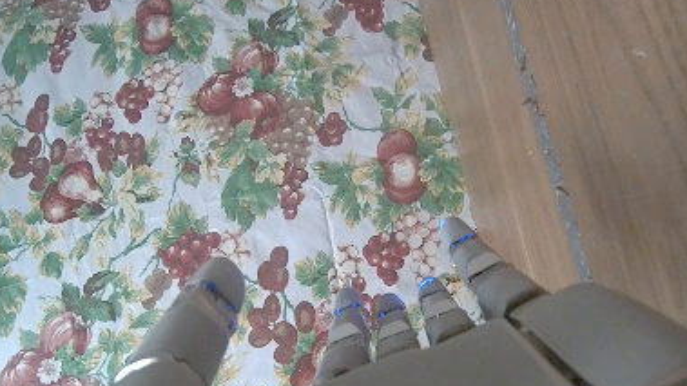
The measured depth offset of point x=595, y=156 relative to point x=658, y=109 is 49 millimetres.
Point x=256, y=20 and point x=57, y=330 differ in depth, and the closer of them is point x=57, y=330.
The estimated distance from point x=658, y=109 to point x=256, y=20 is 582 millimetres.
